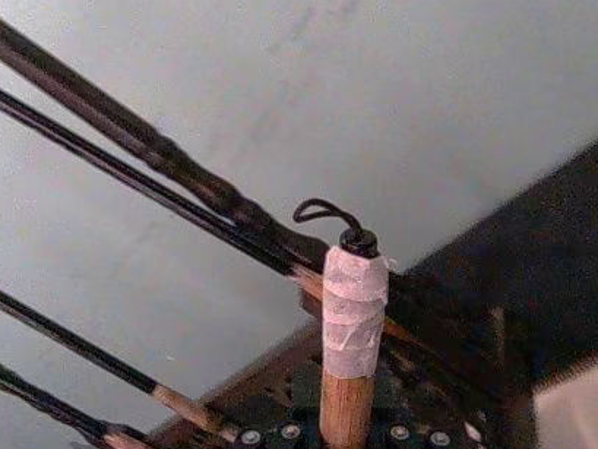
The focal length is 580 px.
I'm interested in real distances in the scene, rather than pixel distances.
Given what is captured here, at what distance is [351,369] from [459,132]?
0.873ft

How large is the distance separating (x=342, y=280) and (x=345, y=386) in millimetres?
29

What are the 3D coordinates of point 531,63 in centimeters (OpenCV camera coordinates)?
(13.3, -9.2, 32.2)

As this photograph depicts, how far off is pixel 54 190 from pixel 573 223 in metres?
0.397

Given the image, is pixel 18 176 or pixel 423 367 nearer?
pixel 423 367

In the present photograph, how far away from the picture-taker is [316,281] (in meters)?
0.222

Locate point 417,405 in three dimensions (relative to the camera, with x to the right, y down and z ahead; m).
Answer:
(0.048, 0.072, 0.232)

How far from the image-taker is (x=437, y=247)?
431mm

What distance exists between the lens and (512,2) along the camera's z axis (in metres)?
0.301

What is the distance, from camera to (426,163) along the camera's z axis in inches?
15.12

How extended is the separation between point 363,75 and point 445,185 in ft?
0.322

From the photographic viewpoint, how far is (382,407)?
0.143 meters

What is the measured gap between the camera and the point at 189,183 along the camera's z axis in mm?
217

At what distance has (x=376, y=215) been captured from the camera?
42.6 cm

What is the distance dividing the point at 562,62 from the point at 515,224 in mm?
102

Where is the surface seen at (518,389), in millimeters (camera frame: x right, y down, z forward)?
(101, 76, 265)

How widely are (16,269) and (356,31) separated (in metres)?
0.426

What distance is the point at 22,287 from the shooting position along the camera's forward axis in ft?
1.955

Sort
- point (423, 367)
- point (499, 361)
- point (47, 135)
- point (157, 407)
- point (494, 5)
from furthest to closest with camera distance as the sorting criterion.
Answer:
point (157, 407) → point (494, 5) → point (499, 361) → point (423, 367) → point (47, 135)

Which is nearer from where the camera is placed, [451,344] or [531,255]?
[451,344]

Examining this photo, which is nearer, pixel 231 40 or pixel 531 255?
pixel 531 255

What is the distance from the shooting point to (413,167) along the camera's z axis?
389 millimetres

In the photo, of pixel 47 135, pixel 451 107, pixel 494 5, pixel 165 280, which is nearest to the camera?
pixel 47 135
